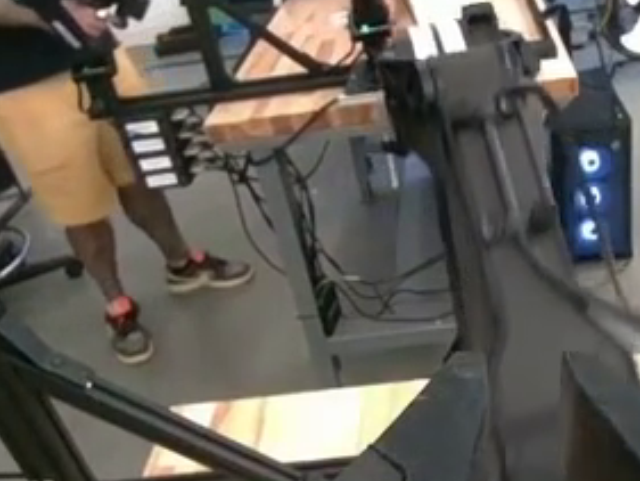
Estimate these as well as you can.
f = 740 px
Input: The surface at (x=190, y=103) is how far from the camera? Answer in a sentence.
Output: The surface at (x=190, y=103) sits about 1.71 metres away.
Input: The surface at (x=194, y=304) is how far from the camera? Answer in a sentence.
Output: The surface at (x=194, y=304) sits about 2.55 metres away.
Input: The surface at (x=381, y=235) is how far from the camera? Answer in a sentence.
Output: The surface at (x=381, y=235) sits about 2.43 metres away.
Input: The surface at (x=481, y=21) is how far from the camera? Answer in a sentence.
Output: The surface at (x=481, y=21) sits about 0.44 metres away.
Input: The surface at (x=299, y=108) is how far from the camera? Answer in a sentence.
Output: The surface at (x=299, y=108) sits about 1.59 metres away.
